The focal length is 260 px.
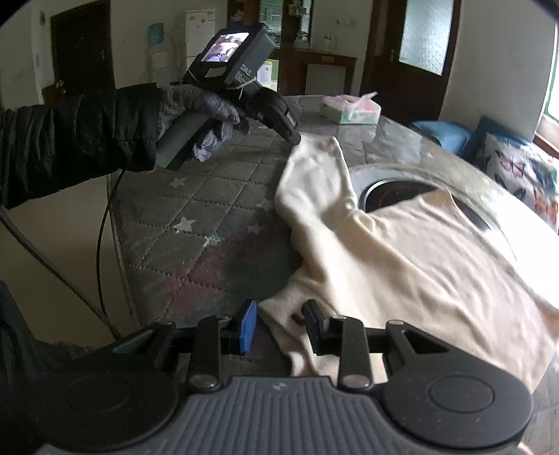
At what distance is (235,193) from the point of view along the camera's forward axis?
0.985 ft

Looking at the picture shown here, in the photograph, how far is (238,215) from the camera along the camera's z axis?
0.890ft

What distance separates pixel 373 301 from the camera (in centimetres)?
20.0

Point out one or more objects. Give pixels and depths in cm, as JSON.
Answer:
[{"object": "quilted table", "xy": [195, 216], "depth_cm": 26.7}, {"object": "cream shirt", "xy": [412, 259], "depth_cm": 24.1}]

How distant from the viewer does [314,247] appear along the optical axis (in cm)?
21.4

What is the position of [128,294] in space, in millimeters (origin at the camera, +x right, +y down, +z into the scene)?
(-130, 43, 193)

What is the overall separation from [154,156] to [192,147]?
0.142ft

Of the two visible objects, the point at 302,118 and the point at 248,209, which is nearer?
the point at 248,209

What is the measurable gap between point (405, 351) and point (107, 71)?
453.4 centimetres

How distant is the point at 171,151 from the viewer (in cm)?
24.4

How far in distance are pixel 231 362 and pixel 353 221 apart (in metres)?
0.169

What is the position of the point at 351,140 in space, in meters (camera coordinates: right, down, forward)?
(0.135, -0.196, 0.455)

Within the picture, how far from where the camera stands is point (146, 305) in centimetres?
18.7

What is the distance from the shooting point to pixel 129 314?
0.602 feet

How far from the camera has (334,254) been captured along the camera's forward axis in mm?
221

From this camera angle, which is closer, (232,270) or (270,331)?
(270,331)

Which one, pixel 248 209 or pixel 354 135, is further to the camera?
pixel 354 135

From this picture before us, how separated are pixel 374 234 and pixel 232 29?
0.905ft
